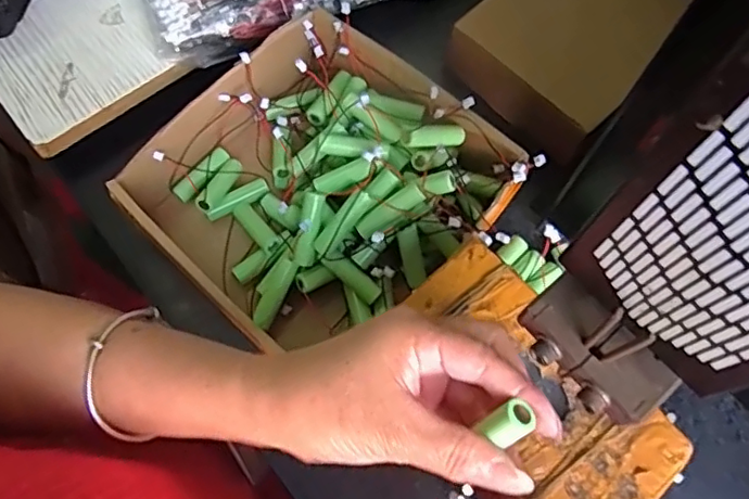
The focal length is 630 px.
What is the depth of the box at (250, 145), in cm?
43.8
